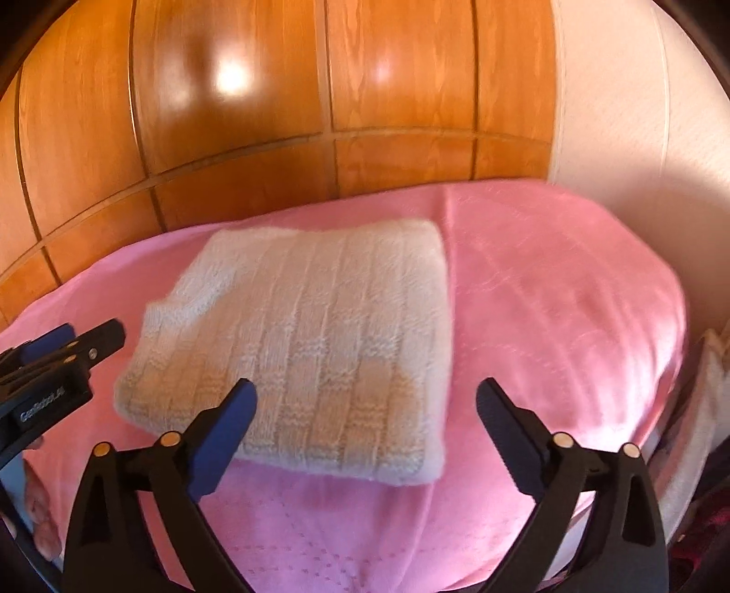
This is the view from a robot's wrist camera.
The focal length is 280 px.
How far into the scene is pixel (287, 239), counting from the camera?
8.0in.
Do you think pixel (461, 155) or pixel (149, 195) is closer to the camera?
Pixel (149, 195).
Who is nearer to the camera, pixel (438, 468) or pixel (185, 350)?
Pixel (438, 468).
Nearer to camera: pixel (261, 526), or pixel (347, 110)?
Pixel (261, 526).
